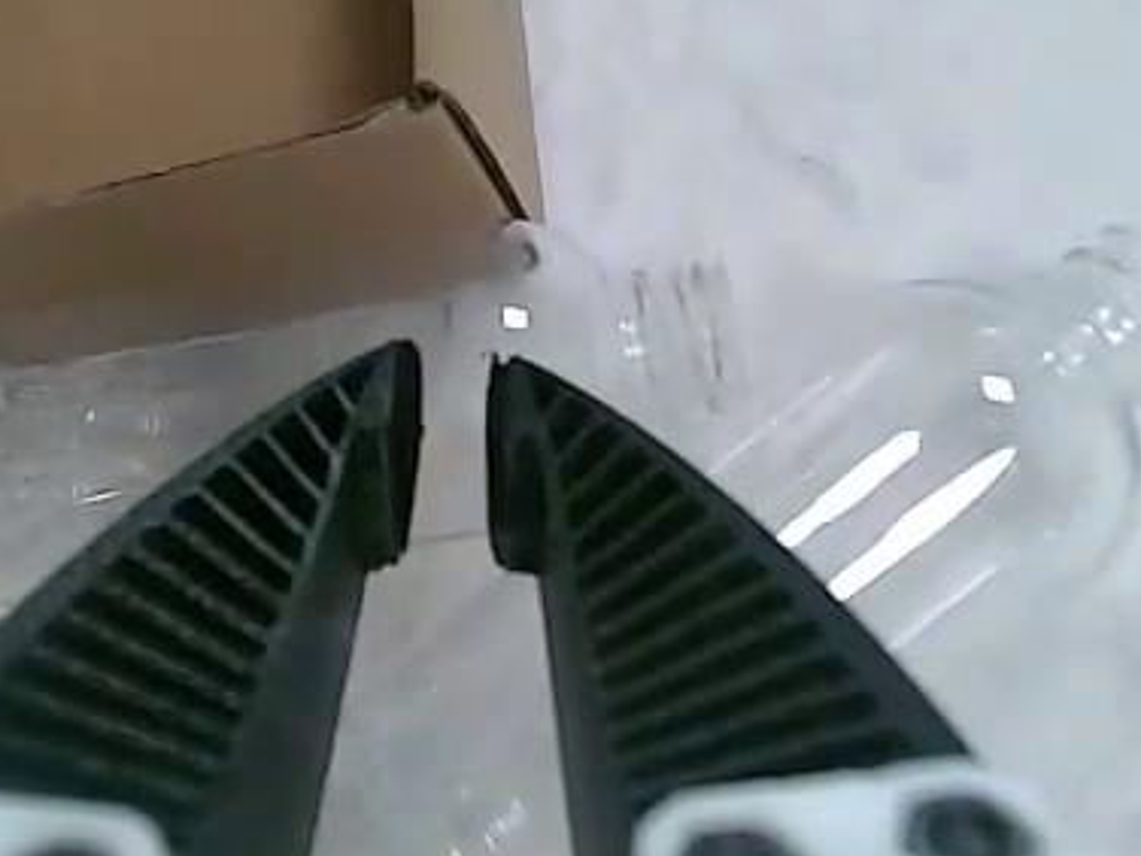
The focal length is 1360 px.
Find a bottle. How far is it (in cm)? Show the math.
Position in the image: (960, 465)
Edges: (890, 311), (1113, 547)
Span in the image = √((1113 − 890)² + (547 − 311)²) = 325 px
Physical span ≈ 4.1 cm
Distance from the camera = focal length × physical span / span in the image = 1360 × 4.1 / 325 = 17.2 cm
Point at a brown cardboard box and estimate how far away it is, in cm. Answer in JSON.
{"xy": [232, 107], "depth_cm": 24.2}
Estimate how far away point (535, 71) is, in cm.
22.9
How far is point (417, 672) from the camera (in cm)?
18.7
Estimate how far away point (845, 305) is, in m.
0.193
